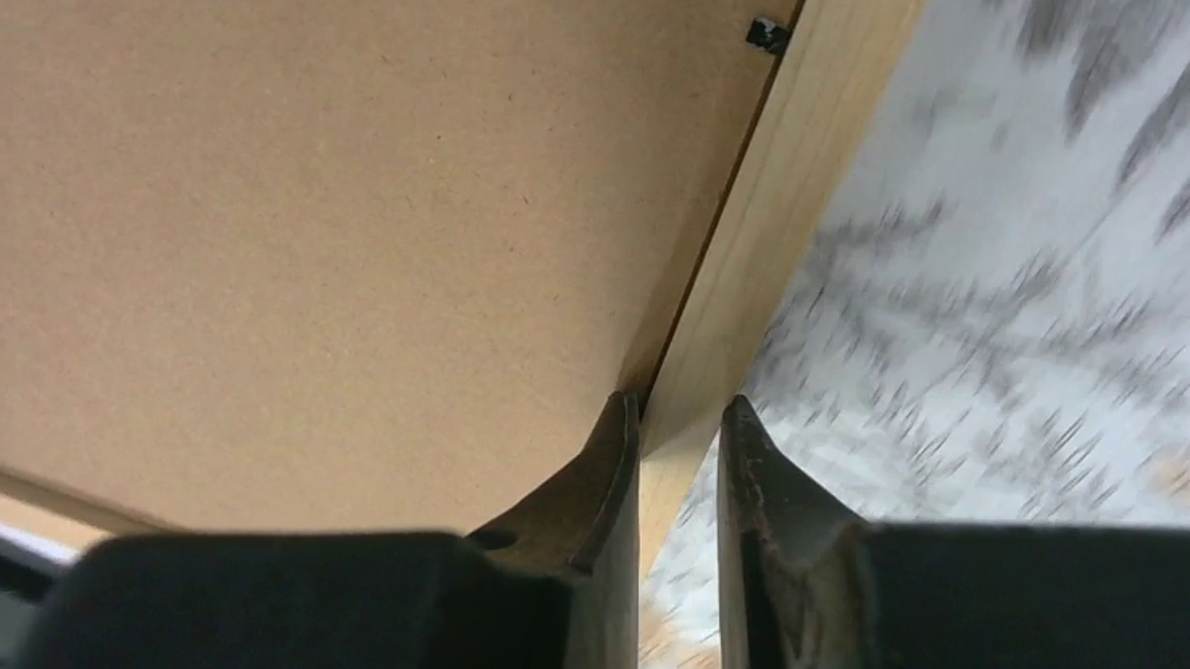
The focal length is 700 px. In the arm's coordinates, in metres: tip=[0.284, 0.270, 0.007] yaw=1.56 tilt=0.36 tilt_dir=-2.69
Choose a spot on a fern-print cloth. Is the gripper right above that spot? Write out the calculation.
Fern-print cloth: pixel (1063, 349)
Spot straight below the gripper: (683, 406)
Offset right in the image ≈ 0.074 m
Offset up in the image ≈ 0.018 m
Image right, in the arm's axes = (cos(yaw), sin(yaw)) = (cos(1.56), sin(1.56)) = (0.011, 1.000)
Image up, in the arm's axes = (-sin(yaw), cos(yaw)) = (-1.000, 0.011)
Move = offset right × image right + offset up × image up = 0.074 × (0.011, 1.000) + 0.018 × (-1.000, 0.011) = (-0.017, 0.074) m
New position = tip + move = (0.284, 0.270) + (-0.017, 0.074) = (0.267, 0.344) m
Length of the move = √((-0.017)² + 0.074²) = 0.076 m
Lined up (within 0.02 m)? 0.076 ≥ 0.02, so no
